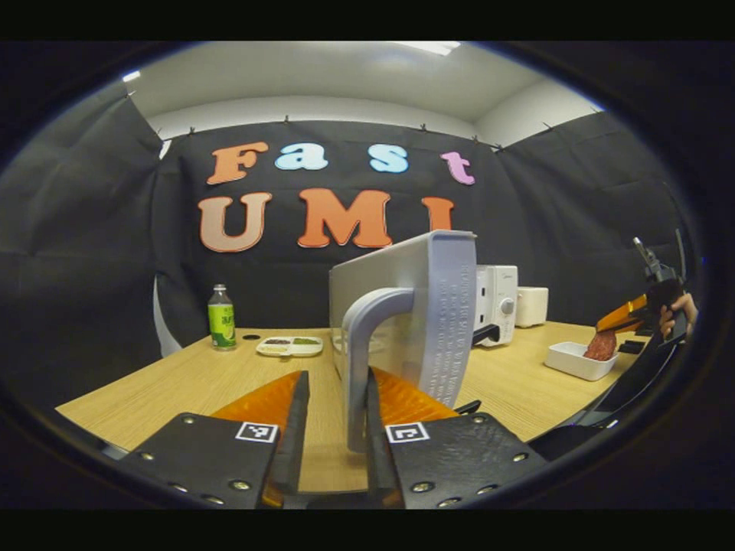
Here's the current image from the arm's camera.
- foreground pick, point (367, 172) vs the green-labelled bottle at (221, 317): the green-labelled bottle at (221, 317)
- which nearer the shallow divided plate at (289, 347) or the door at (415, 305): the door
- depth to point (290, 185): 90.0 cm
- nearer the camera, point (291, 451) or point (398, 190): point (291, 451)
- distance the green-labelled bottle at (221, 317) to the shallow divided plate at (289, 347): 19.2 cm
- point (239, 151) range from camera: 86.3 cm
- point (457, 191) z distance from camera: 100.1 cm
